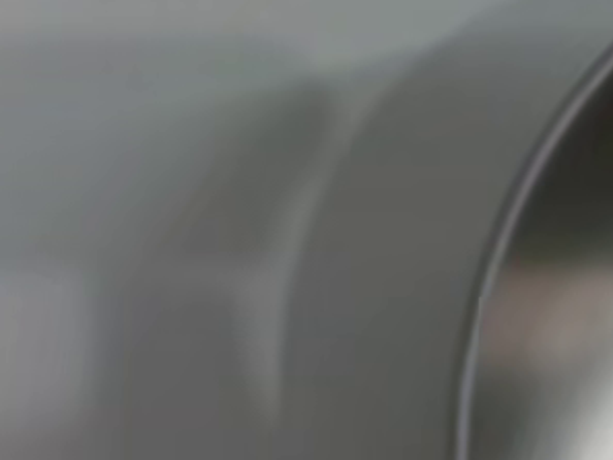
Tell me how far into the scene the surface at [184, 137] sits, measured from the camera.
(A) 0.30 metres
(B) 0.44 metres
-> A
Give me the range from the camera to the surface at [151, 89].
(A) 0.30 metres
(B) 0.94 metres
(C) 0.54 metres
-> A
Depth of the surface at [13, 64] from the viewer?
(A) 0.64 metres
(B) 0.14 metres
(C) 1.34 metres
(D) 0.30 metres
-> D
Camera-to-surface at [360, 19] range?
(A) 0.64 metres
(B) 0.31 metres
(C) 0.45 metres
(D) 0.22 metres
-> B
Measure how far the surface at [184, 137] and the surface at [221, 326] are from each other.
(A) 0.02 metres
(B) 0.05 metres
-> B
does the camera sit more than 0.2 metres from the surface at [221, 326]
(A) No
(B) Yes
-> B
